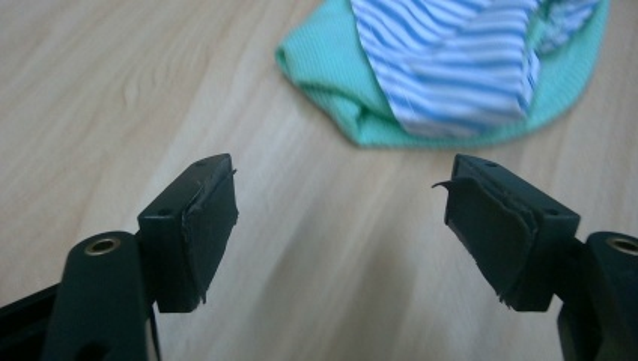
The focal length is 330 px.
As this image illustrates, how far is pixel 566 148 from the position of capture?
146 millimetres

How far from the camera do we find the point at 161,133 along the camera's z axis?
0.155m

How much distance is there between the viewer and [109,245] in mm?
69

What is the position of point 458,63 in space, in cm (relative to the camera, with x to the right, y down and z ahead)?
(6.9, -5.7, 15.8)

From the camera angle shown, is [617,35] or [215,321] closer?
[215,321]

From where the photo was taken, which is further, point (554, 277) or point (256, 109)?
point (256, 109)

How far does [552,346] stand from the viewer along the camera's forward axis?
112mm

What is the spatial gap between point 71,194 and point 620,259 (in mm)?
185

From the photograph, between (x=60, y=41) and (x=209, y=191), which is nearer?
(x=209, y=191)

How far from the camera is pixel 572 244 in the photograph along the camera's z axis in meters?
0.070

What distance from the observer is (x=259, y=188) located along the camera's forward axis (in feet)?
0.461

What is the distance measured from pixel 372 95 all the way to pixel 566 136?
91 millimetres

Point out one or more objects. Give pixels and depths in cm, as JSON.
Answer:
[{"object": "green cloth", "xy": [324, 74], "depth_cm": 15.9}]

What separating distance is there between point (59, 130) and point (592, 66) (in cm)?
27.0

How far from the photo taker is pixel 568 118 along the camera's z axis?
153 mm

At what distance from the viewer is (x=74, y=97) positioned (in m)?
0.166

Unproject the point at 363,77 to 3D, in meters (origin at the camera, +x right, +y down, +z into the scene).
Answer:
(0.022, -0.050, 0.159)

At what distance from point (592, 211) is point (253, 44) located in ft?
0.585
